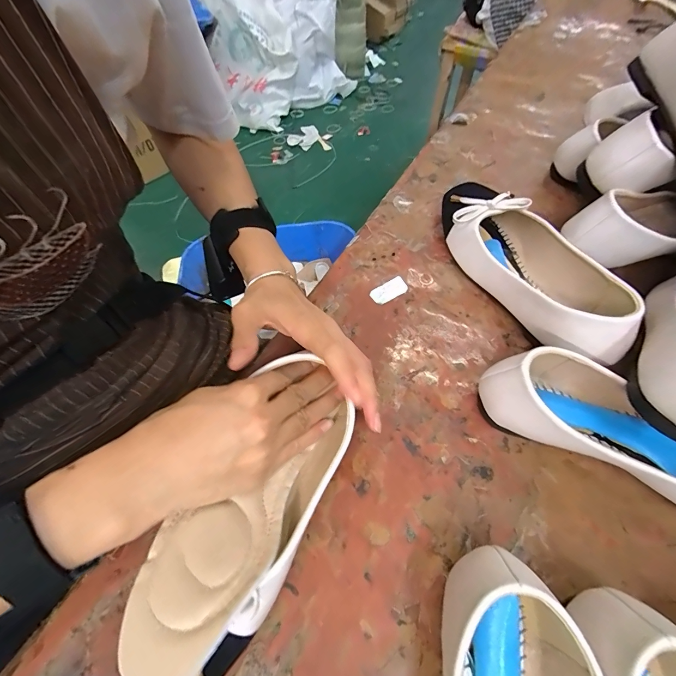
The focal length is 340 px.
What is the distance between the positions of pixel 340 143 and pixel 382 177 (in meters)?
0.313

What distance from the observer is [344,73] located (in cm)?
196.6

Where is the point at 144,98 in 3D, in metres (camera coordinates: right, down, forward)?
(-0.153, -0.190, 0.272)

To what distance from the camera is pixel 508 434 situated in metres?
0.275

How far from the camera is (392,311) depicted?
345 mm

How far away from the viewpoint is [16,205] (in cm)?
17.3

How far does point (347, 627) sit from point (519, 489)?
0.503 ft

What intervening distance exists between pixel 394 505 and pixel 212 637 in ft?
0.445

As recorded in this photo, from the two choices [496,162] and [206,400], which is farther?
[496,162]

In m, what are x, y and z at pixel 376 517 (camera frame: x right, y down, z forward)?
(0.029, 0.131, 0.251)

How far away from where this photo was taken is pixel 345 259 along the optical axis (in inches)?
15.06

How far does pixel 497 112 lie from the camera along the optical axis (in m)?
0.525

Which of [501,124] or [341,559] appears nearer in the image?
[341,559]

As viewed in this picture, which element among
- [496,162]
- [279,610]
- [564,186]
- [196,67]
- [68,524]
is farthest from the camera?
[496,162]

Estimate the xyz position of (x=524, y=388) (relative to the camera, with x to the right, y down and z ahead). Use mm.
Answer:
(125, 34, 231)

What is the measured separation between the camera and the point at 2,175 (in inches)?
6.46

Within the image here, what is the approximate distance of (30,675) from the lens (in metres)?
0.216

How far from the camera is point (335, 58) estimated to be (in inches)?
77.77

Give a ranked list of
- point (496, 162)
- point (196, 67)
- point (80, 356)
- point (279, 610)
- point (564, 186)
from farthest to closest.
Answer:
point (496, 162)
point (564, 186)
point (80, 356)
point (196, 67)
point (279, 610)

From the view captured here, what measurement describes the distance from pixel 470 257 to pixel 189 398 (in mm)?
287

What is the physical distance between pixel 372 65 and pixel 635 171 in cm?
244.6

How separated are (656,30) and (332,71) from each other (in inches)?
68.30

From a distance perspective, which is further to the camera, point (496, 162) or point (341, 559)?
point (496, 162)
